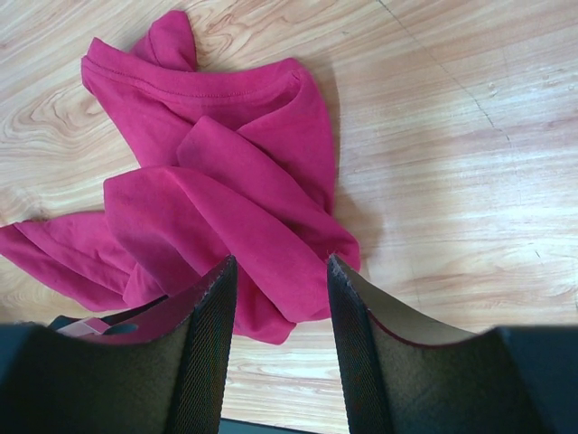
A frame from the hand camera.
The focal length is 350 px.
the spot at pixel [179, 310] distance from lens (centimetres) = 8.7
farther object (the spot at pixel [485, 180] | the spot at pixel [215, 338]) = spot at pixel [485, 180]
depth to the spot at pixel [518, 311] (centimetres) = 22.8
